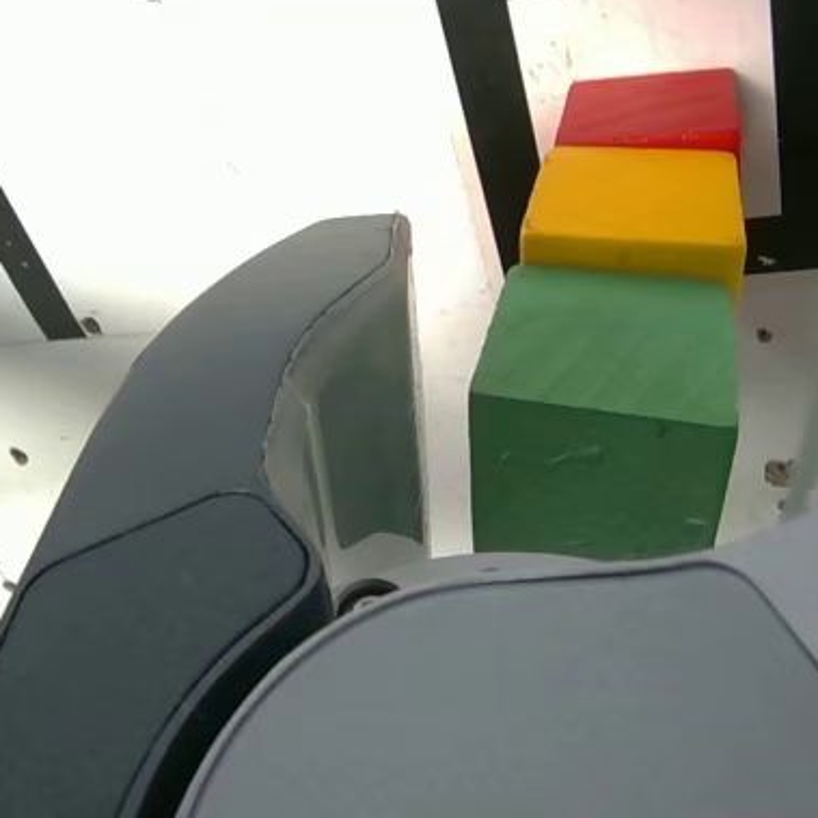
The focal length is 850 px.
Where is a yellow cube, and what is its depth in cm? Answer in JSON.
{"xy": [657, 212], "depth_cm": 15.7}
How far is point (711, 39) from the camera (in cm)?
20.6
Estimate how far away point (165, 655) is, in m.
0.063
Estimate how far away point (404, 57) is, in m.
0.229
